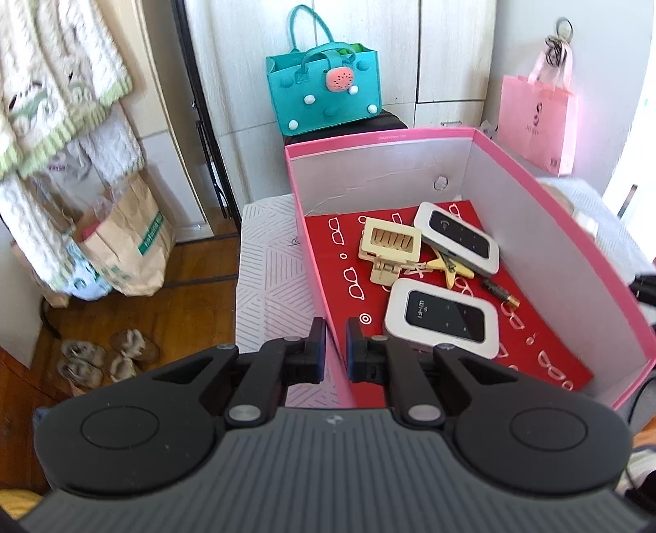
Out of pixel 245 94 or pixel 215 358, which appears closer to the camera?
pixel 215 358

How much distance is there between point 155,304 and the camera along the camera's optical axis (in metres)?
1.078

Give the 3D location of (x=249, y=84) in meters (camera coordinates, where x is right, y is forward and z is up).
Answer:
(-0.245, 0.804, 0.508)

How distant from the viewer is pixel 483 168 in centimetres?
29.1

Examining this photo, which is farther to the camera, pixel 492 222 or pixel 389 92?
pixel 389 92

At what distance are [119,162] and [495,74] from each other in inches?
56.52

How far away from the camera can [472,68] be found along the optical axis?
0.932m

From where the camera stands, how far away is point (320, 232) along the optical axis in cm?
29.4

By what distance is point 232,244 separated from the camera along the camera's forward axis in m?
1.260

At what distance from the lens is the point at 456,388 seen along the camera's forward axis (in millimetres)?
70

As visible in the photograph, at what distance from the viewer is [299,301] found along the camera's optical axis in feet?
0.913

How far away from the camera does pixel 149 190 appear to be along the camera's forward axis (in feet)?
3.014

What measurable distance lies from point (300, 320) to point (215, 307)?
901 mm

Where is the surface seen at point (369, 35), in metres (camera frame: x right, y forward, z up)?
(0.123, 0.781, 0.681)

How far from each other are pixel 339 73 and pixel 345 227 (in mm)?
566

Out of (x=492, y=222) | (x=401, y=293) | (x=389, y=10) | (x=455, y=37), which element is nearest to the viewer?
(x=401, y=293)

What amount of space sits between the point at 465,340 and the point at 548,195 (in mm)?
137

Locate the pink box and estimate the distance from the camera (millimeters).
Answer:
(554,230), 201 millimeters
